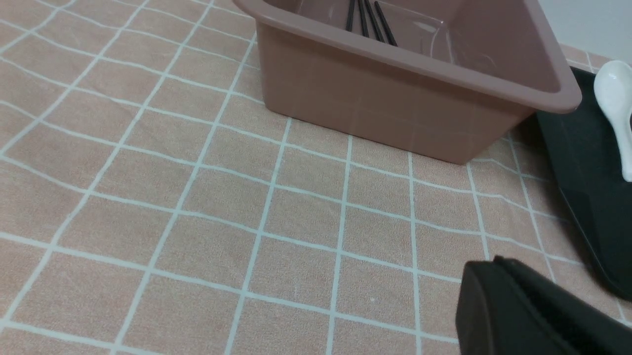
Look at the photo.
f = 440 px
> What is the direct line distance between the spot at pixel (245, 105) and the box at pixel (395, 98)?
Approx. 107 millimetres.
> What is the direct line distance between the spot at pixel (92, 207) and the spot at pixel (122, 28)?
Approx. 174 millimetres.
> What is the direct line distance between the spot at pixel (76, 251) and the spot at pixel (493, 240)?
Approx. 244 millimetres.
> What is the direct line distance between the spot at pixel (120, 337) and the spot at pixel (10, 287)?
Approx. 54 millimetres.
> Camera-wise, the spot at pixel (92, 207) or the box at pixel (395, 98), which is closer?
The spot at pixel (92, 207).
> Which is farther from the spot the photo was taken from, the spot at pixel (122, 28) or the spot at pixel (76, 251)?
The spot at pixel (122, 28).
> Estimate the distance between the camera and the spot at pixel (10, 287).
Approx. 196 millimetres.
